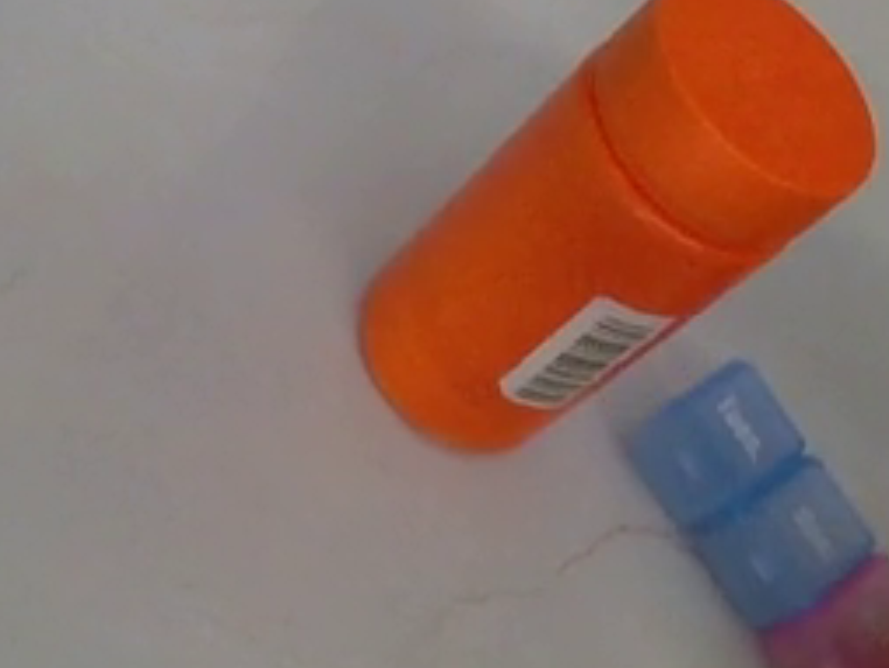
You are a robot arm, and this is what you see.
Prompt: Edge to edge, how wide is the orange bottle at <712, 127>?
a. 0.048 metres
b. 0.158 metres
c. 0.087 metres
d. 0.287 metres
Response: a.

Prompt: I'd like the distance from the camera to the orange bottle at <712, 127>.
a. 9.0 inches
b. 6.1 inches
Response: a.

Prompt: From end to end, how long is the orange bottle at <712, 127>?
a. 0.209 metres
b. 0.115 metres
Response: b.

